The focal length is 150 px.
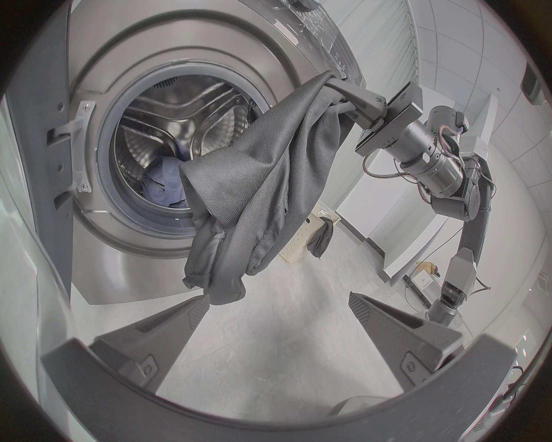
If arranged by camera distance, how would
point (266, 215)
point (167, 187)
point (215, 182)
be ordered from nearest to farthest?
point (215, 182), point (266, 215), point (167, 187)

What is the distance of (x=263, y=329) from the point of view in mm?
496

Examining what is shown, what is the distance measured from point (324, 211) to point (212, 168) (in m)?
1.05

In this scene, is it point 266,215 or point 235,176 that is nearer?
point 235,176

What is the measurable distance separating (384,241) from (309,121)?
9.190 ft

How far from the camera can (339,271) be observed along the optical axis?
3.750 feet

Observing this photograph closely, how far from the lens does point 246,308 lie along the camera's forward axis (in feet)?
1.77

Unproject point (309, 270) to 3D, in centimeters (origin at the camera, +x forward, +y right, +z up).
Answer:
(95.1, 22.3, -33.6)

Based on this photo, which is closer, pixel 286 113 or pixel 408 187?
pixel 286 113

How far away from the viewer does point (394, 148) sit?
13.3cm

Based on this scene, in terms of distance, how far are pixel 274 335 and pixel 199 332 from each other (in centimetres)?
28.2

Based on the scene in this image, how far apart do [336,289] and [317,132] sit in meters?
1.04

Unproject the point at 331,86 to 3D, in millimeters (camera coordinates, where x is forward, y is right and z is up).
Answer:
(120, 59, 143)

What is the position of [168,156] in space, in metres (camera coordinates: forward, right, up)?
(0.379, -0.333, 0.195)

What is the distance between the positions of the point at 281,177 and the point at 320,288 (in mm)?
899

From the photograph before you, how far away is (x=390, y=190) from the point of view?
1943 mm

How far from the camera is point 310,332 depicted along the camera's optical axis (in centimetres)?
57.1

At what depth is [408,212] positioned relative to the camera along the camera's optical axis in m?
1.91

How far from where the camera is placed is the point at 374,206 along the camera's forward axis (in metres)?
2.12

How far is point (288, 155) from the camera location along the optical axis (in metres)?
0.14

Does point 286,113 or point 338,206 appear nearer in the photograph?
point 286,113

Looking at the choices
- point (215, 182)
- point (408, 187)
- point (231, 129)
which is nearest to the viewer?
point (215, 182)

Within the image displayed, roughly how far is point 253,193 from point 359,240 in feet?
8.32
